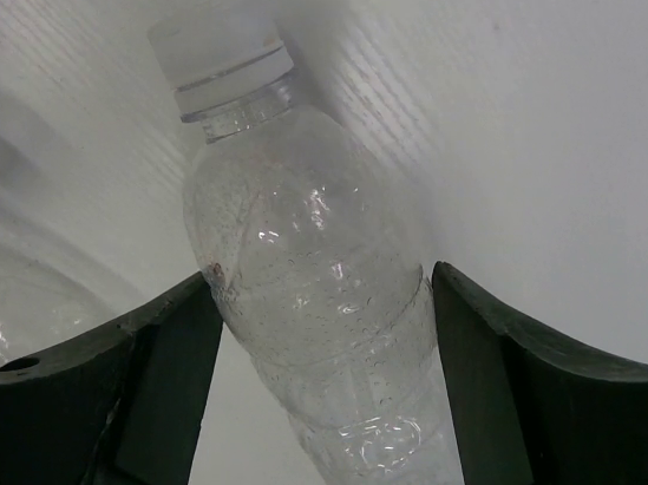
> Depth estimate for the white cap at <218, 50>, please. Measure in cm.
About 15.7cm.
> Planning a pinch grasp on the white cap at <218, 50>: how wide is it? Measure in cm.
About 4.2cm.
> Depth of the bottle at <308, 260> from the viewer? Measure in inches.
About 5.6in.
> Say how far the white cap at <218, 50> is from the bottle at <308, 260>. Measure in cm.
About 7.8cm.
